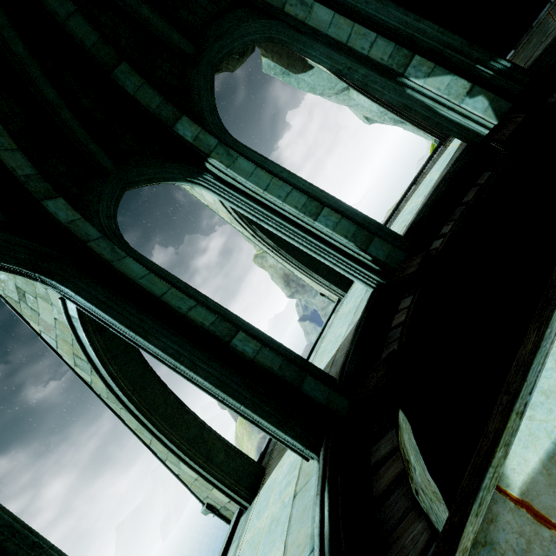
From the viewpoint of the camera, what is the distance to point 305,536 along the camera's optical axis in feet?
9.73

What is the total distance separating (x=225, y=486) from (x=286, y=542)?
2.73m

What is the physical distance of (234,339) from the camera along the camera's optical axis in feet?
13.4

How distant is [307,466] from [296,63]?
10305mm

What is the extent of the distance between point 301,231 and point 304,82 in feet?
21.0

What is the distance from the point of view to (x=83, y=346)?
16.3 feet

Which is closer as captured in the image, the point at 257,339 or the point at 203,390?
the point at 203,390

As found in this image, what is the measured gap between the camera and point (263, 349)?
4160mm

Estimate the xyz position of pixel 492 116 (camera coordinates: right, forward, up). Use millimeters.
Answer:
(3888, 5047, 2926)

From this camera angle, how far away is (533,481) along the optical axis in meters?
1.40

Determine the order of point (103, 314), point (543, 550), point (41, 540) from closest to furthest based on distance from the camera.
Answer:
1. point (543, 550)
2. point (41, 540)
3. point (103, 314)

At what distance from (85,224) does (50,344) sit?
291 centimetres

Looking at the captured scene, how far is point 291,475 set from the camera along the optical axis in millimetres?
4371

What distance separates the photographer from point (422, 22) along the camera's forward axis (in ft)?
16.4

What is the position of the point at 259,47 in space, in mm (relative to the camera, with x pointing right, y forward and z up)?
(-581, 8648, 7176)

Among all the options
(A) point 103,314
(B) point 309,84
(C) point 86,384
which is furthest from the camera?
(B) point 309,84

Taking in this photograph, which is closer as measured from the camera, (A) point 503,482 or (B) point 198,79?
(A) point 503,482

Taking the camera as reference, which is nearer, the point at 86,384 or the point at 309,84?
the point at 86,384

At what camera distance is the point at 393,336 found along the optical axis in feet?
17.0

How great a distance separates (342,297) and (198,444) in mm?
5967

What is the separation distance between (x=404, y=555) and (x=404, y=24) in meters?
7.58

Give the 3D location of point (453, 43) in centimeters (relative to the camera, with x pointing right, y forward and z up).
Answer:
(313, 495, 416)

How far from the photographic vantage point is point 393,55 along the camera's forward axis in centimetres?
515
